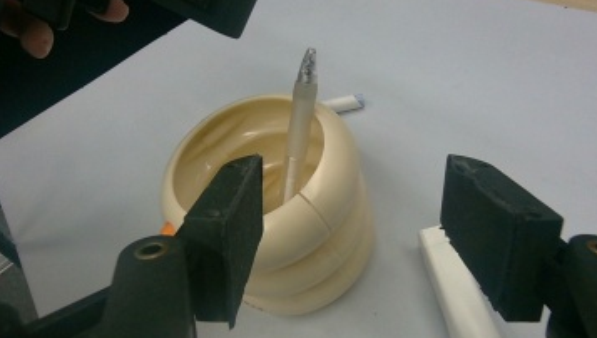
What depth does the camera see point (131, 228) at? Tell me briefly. Somewhere near 30.0 centimeters.
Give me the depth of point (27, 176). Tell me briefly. 37.8 centimeters, roughly.
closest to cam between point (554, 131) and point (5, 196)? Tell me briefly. Should be point (554, 131).
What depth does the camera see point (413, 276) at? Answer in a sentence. The camera is 21.5 centimeters from point (413, 276).
